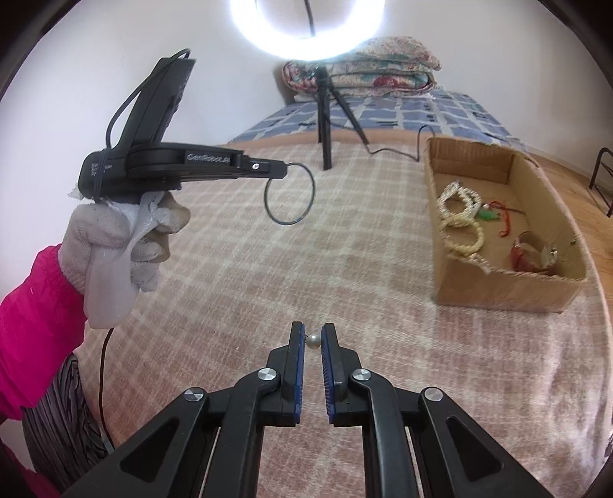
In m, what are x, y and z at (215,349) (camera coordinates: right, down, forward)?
(-0.092, 0.082, 0.212)

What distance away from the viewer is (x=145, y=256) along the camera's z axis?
0.488 ft

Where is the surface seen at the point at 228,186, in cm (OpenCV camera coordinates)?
(-15.8, -15.9, 43.4)

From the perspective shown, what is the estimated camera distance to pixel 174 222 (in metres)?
0.15

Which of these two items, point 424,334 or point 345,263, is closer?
point 424,334

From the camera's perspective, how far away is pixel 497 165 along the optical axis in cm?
26.2

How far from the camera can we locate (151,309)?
0.27m

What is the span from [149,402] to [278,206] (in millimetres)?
315

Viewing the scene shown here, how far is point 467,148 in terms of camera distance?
272mm

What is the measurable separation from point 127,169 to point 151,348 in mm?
216

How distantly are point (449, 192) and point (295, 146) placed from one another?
0.37 metres

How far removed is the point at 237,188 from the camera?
0.42 meters

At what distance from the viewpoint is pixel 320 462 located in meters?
0.13

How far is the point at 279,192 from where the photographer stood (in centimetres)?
37.1

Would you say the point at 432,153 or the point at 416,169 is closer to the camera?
the point at 432,153

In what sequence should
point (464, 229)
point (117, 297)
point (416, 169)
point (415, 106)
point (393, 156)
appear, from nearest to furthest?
point (117, 297) → point (464, 229) → point (416, 169) → point (393, 156) → point (415, 106)

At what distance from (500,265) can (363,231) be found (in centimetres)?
16.5

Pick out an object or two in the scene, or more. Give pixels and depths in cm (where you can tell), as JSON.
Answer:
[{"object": "bangle", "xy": [290, 194]}, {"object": "small silver pearl bead", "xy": [313, 341]}, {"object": "open cardboard box", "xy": [498, 287], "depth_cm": 14.1}]
